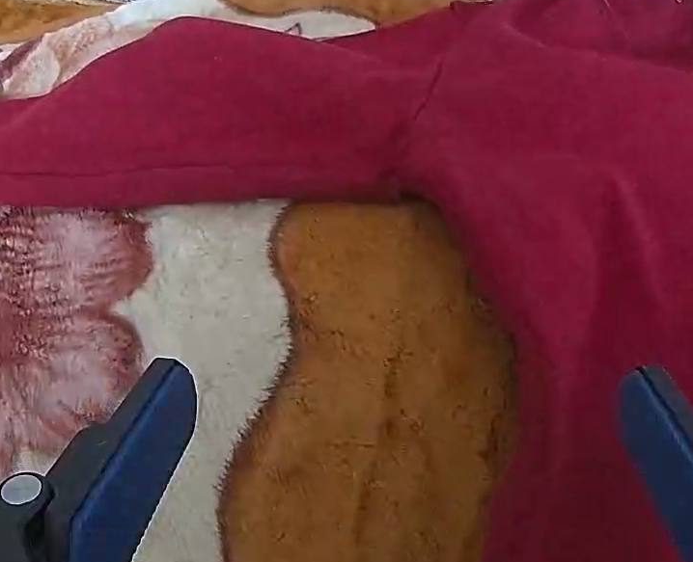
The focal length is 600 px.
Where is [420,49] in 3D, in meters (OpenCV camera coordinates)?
(0.040, -0.128, 0.309)

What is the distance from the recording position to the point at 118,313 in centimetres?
23.9

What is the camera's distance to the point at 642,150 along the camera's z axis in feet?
0.84

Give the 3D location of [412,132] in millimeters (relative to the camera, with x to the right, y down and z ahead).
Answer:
(29, -67, 260)

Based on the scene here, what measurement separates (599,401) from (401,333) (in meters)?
0.08

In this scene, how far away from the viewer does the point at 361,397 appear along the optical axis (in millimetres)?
218

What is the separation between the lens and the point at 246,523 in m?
0.19

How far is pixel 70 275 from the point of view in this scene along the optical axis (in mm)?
250

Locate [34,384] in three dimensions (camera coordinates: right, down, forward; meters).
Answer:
(-0.129, 0.045, 0.219)

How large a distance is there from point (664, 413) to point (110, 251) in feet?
0.78

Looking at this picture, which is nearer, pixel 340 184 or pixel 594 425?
pixel 594 425

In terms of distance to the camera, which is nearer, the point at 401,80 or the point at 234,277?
the point at 234,277

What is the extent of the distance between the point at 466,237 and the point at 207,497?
0.14 meters

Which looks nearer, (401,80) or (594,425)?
(594,425)

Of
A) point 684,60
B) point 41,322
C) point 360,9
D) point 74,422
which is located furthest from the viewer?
point 360,9

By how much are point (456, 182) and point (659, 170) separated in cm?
10.4

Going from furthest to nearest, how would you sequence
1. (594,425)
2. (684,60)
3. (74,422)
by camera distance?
(684,60) > (74,422) > (594,425)

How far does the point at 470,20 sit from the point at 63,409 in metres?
0.30

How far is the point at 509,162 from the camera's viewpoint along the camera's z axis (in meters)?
0.25

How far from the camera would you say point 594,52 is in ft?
0.96

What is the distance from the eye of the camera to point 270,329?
23.5cm

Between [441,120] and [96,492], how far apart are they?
225 mm

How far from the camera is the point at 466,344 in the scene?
226 mm
